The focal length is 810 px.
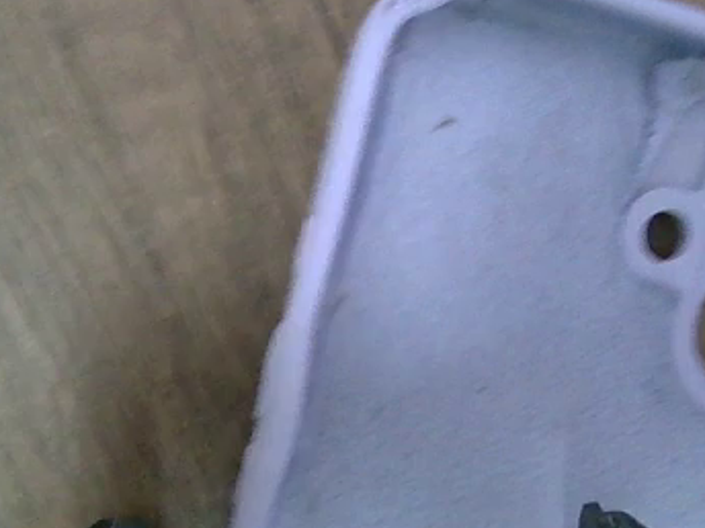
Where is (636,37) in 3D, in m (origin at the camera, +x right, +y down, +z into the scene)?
(0.035, -0.028, 0.097)

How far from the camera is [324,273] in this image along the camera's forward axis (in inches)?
3.71

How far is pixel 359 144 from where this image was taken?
0.09 meters

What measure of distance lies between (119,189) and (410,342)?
0.04m

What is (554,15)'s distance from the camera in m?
0.09

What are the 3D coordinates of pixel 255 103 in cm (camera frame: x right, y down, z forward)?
(-1.1, -1.9, 9.4)

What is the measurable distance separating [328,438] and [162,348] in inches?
0.91

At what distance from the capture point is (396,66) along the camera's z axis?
0.308ft

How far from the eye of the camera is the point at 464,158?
97 millimetres

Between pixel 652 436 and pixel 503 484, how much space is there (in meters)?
0.02

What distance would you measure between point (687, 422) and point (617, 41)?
51mm

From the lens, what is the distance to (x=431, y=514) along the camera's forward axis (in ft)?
0.34

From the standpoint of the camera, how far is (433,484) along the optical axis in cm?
10.2

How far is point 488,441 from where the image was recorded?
10.3 cm

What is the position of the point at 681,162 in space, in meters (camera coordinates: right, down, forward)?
(0.043, -0.013, 0.103)

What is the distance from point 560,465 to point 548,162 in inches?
1.54

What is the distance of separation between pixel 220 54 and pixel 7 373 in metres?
0.04

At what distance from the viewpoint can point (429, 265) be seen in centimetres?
9.8
